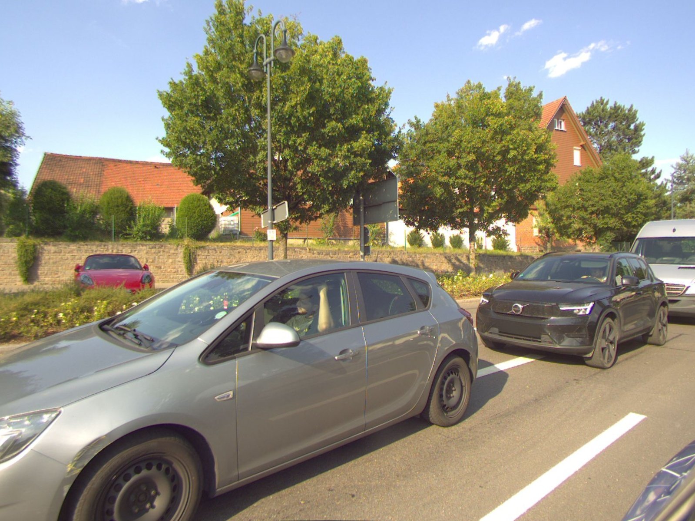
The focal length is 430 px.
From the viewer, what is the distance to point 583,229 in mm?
24640

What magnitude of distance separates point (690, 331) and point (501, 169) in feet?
33.1

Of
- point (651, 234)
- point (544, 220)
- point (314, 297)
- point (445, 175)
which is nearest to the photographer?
point (314, 297)

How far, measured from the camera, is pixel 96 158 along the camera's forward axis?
39.7 metres

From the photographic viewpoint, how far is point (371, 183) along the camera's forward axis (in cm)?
1398

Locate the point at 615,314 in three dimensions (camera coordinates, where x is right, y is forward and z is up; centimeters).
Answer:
(387, 642, -75)

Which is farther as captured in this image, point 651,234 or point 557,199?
point 557,199

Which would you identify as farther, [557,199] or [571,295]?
[557,199]

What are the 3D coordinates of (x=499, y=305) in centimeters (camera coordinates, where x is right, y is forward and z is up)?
(226, 656, -64)

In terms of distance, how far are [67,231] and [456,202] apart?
57.7ft

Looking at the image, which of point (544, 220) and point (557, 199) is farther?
point (544, 220)

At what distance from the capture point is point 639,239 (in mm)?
12085

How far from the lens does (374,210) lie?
15180mm

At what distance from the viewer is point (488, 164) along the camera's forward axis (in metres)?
17.6

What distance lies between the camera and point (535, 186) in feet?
57.2

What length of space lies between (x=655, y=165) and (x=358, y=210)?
35.3 m

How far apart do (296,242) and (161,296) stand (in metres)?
23.4

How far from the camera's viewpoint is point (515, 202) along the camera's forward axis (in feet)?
66.5

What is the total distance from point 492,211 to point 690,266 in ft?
29.2

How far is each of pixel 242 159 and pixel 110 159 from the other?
1348 inches

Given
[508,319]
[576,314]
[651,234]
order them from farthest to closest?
[651,234], [508,319], [576,314]

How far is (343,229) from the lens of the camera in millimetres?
28627

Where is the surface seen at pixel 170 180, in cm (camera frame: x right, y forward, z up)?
(-1679, 4010, 731)
